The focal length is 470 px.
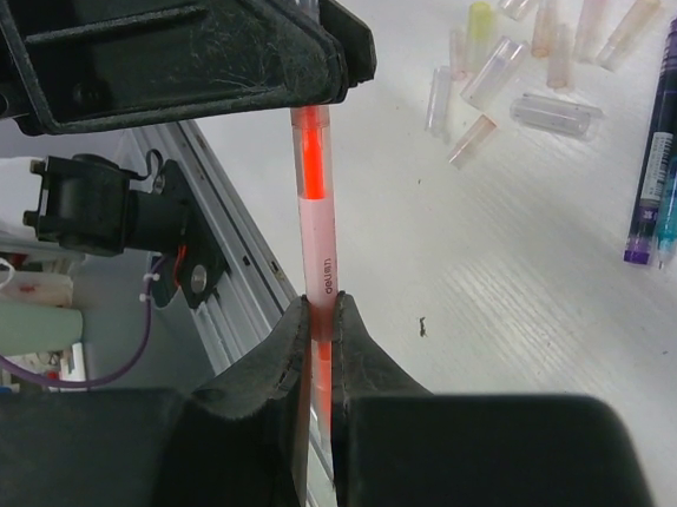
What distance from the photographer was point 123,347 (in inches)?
22.73

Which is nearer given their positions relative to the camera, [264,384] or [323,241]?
[264,384]

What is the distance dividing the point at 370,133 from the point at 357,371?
27.3cm

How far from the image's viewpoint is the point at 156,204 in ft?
1.55

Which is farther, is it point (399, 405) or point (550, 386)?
point (550, 386)

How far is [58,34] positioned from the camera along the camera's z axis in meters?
0.12

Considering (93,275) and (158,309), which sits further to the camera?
(93,275)

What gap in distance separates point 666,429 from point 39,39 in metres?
0.26

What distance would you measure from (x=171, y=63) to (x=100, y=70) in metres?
0.02

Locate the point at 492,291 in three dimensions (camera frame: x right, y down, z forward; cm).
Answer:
(8.3, 2.1, 25.2)

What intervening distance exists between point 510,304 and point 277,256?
0.687 feet

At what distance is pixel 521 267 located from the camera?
0.24 m

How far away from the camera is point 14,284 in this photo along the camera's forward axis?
0.65 meters

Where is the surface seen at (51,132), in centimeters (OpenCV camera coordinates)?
(-7.8, -3.3, 12.5)

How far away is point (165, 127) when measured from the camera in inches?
23.38

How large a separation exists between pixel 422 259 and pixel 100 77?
0.21 metres

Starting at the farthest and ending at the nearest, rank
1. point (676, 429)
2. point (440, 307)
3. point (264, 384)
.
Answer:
point (440, 307) > point (676, 429) > point (264, 384)

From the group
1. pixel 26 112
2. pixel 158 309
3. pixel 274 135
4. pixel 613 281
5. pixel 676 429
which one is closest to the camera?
pixel 26 112

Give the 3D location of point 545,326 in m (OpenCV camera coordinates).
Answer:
(0.102, 0.036, 0.229)

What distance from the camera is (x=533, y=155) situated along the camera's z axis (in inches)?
9.61

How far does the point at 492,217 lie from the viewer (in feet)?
0.84

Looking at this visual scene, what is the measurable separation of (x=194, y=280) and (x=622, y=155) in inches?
15.33

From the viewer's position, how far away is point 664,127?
19.6cm
